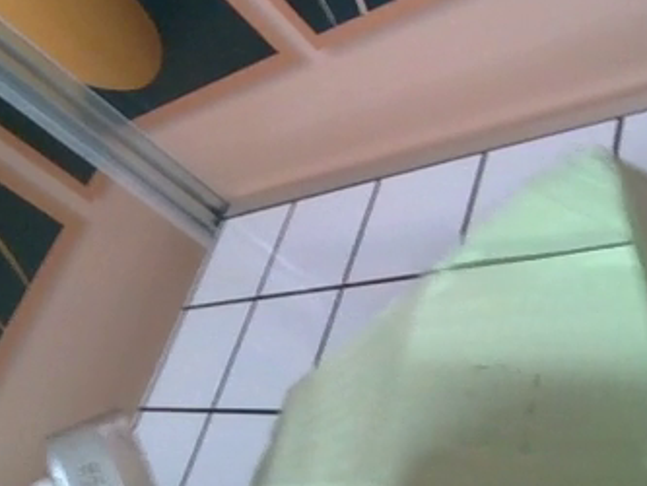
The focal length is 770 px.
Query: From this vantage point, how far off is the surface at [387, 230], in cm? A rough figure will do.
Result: 57 cm.
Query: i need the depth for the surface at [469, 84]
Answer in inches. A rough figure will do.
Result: 21 in.
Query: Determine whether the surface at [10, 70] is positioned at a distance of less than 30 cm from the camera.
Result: No.
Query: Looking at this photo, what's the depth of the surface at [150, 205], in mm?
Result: 779 mm.
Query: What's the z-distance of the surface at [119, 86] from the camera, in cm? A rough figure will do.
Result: 70 cm.
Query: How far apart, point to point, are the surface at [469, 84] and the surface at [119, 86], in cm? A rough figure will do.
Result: 32 cm.
